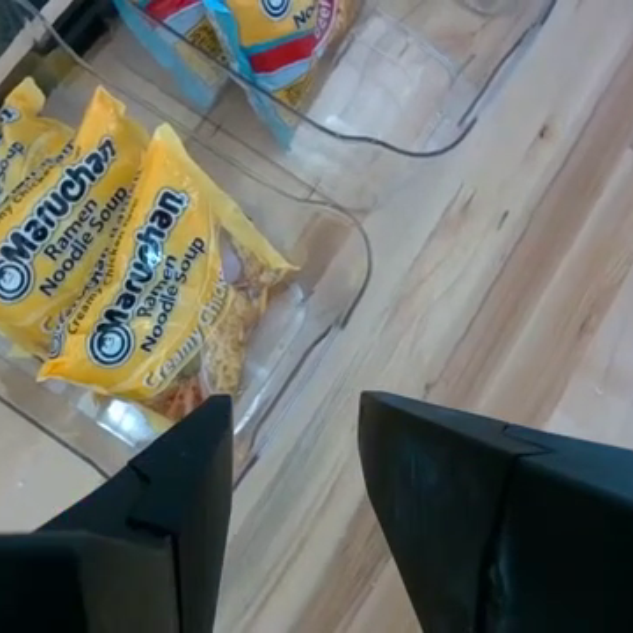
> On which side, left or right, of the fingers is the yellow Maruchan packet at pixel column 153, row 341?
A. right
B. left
B
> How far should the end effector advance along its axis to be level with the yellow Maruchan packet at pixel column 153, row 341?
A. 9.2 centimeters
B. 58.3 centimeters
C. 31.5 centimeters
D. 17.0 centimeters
D
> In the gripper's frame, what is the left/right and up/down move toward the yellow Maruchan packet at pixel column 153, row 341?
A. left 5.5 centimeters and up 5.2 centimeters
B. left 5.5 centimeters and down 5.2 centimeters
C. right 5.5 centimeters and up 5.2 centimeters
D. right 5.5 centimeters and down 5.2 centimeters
B
